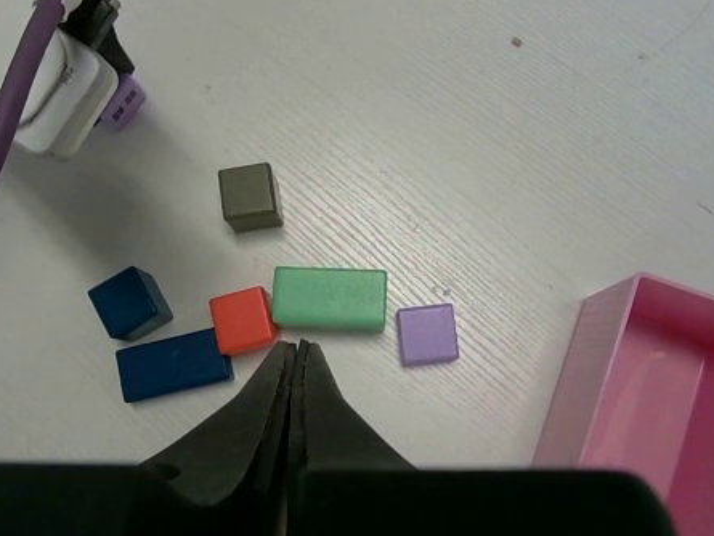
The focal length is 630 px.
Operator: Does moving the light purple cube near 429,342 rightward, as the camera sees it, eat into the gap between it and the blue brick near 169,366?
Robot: No.
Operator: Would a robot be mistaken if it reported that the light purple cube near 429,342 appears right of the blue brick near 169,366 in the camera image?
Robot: No.
